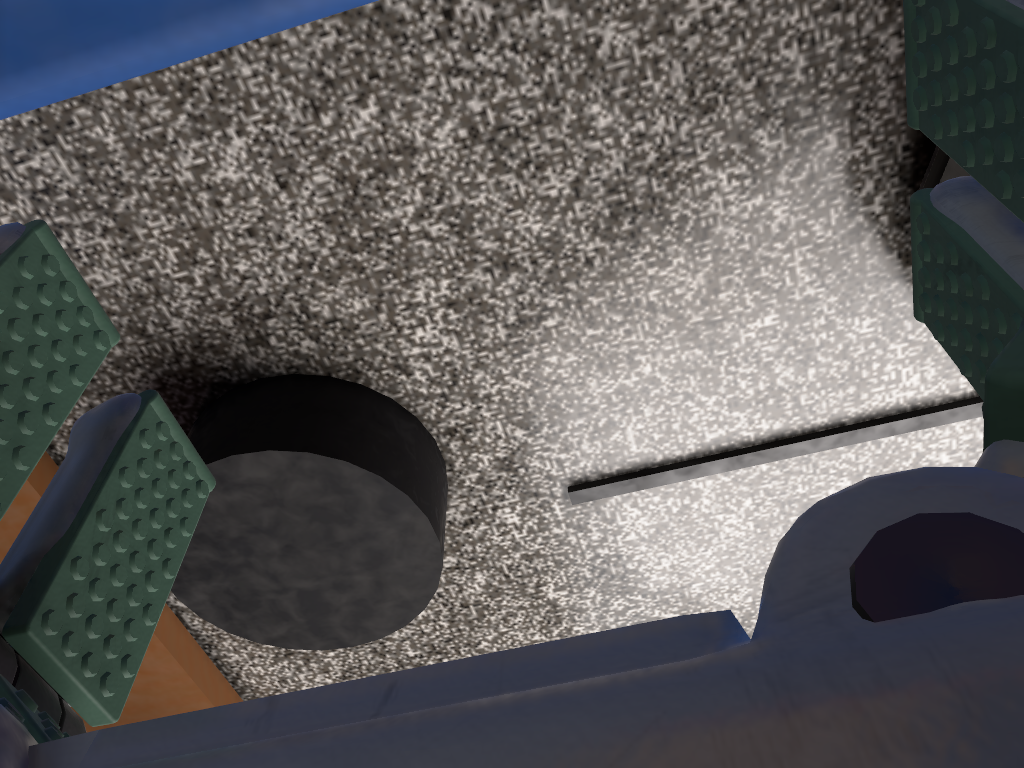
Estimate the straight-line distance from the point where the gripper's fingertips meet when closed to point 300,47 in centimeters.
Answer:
108.1

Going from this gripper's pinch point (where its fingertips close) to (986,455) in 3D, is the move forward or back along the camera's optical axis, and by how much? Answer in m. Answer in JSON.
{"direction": "back", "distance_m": 0.077}

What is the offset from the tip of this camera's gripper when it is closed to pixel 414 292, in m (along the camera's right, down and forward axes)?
(-0.139, -0.116, 1.181)

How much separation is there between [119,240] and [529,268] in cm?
57.0

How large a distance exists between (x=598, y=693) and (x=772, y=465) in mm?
1547

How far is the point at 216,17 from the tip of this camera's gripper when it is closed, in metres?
0.19

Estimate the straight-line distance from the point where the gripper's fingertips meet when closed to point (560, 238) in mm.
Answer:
1149

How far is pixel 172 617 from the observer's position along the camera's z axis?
5.528 feet

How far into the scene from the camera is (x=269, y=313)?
1.33 m

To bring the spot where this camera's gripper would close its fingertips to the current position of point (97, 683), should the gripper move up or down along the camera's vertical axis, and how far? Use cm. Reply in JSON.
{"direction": "down", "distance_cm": 5.4}

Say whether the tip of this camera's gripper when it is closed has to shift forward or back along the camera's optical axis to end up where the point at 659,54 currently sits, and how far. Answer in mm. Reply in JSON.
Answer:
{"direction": "forward", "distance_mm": 984}

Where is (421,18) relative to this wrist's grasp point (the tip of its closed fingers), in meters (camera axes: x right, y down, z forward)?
(-0.106, -0.421, 0.955)

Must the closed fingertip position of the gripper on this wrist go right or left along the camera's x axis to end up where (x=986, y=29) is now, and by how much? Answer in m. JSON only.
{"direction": "right", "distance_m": 0.048}

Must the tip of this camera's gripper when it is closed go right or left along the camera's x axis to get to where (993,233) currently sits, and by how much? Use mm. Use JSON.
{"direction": "right", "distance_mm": 59}

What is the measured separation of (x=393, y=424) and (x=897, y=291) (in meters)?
0.77

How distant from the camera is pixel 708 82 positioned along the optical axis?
1133 mm

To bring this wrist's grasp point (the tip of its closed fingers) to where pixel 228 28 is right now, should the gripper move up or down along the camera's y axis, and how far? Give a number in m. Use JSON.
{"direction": "up", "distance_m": 0.090}

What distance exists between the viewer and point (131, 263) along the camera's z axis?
50.21 inches

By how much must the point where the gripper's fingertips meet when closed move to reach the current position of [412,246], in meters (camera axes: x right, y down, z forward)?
(-0.137, -0.175, 1.137)

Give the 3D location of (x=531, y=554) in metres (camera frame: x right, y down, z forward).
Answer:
(0.035, 0.308, 1.639)
